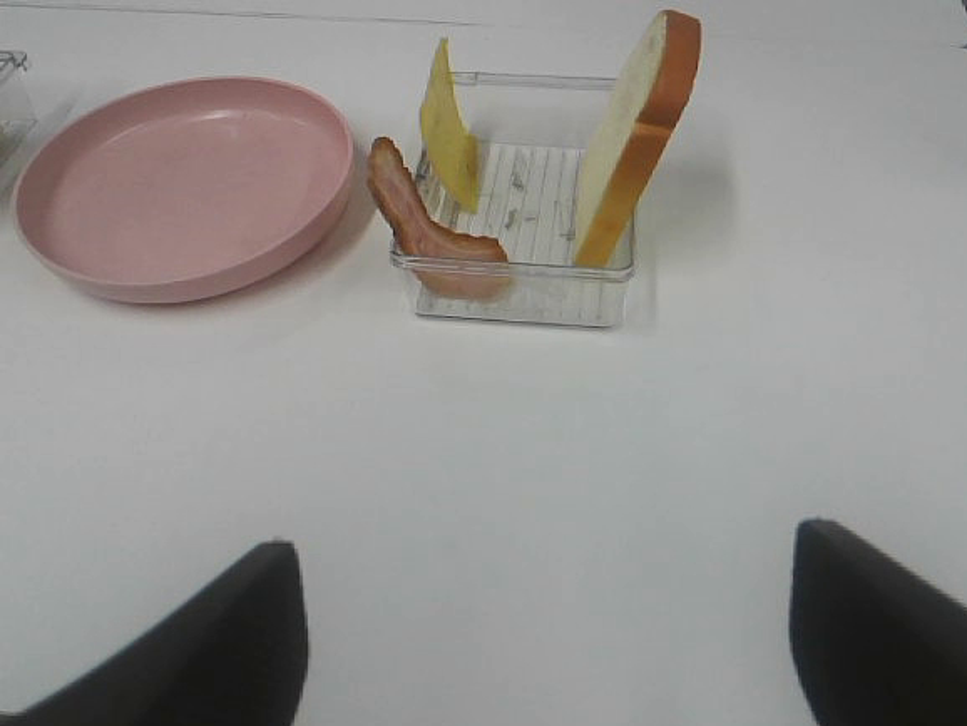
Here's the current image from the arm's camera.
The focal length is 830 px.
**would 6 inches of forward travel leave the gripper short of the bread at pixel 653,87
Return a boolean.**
true

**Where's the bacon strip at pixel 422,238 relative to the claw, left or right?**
left

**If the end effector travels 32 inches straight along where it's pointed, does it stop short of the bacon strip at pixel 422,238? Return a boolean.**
false

